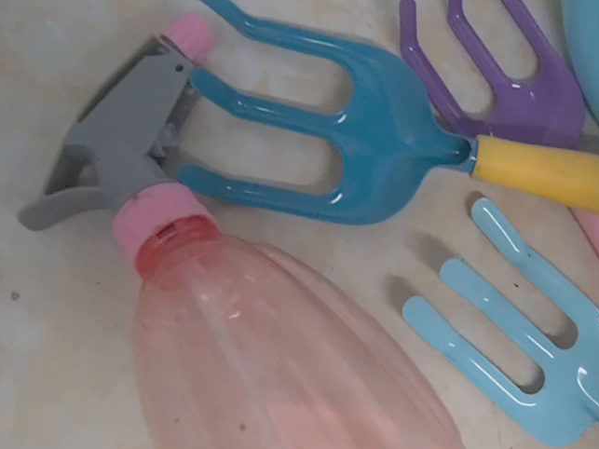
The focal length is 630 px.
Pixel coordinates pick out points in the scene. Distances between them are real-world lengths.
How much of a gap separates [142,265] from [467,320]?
0.437 ft

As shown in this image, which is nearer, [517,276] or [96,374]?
[96,374]

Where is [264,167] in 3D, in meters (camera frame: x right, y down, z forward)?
(-0.011, -0.019, 0.272)

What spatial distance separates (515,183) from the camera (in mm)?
261

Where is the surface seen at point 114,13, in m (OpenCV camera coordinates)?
(-0.063, -0.069, 0.276)

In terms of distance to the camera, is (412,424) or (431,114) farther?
(431,114)

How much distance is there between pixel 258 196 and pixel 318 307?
7.7 centimetres

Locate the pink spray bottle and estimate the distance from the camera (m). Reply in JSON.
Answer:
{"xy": [288, 432], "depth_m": 0.174}

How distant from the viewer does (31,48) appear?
268 millimetres

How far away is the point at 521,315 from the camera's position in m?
0.268

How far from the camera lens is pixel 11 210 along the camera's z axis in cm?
25.3

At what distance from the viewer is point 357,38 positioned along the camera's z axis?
292 mm

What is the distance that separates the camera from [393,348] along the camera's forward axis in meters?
0.198

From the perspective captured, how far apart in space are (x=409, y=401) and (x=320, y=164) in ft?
0.389

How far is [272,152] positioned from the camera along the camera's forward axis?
0.274 metres

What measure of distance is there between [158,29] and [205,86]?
0.117 ft

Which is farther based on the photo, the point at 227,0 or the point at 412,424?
the point at 227,0

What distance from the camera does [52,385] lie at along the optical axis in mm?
240
